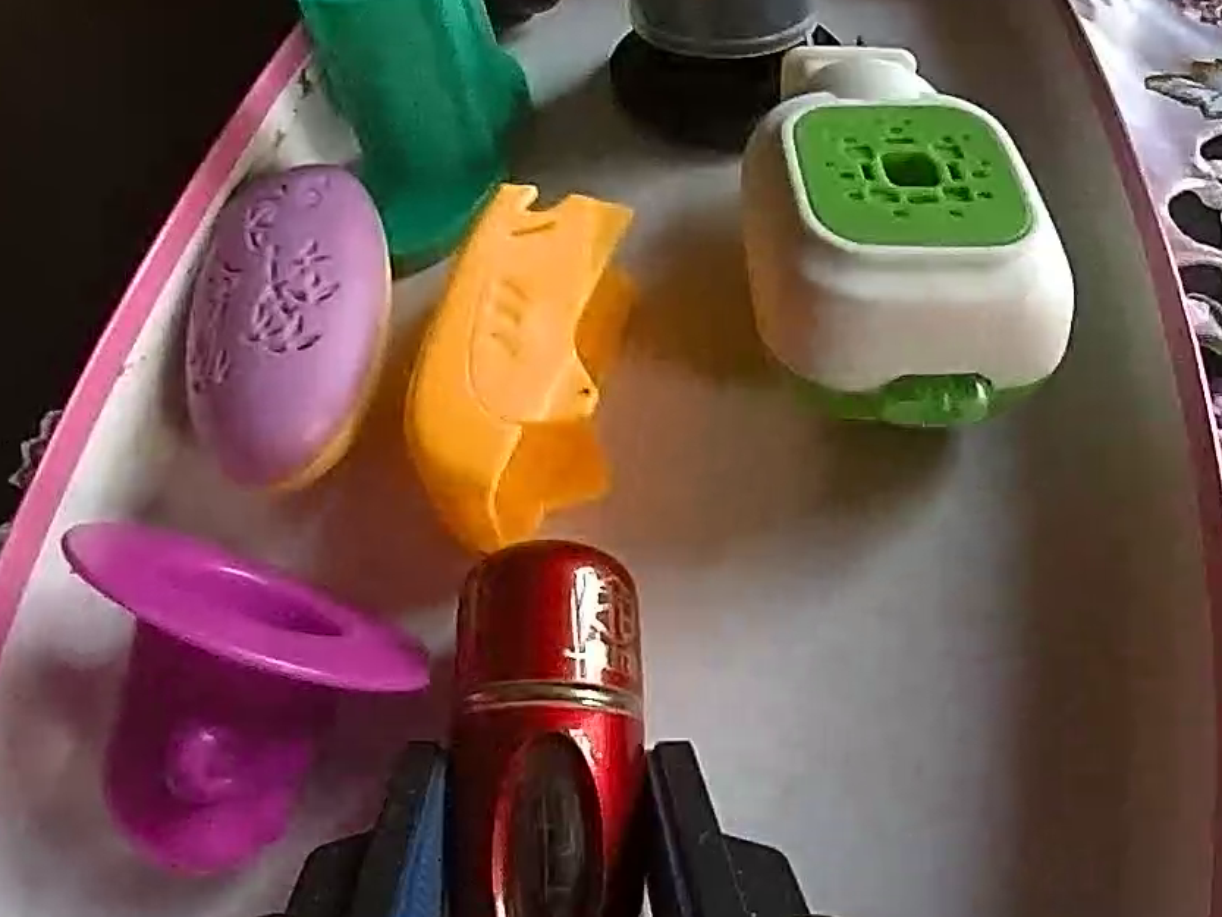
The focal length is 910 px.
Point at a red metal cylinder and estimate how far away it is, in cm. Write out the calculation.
Pixel: (550, 668)
Opposite edges: (449, 809), (638, 811)
Size in the image = √((638 - 449)² + (811 - 809)²) = 189 px
Actual size ≈ 2.3 cm
Depth = focal length × actual size / size in the image = 910 × 2.3 / 189 = 11.1 cm
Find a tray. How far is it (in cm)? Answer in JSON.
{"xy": [951, 668], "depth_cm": 12.7}
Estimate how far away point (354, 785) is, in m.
0.135
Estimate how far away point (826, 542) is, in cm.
14.0
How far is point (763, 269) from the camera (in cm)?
12.8
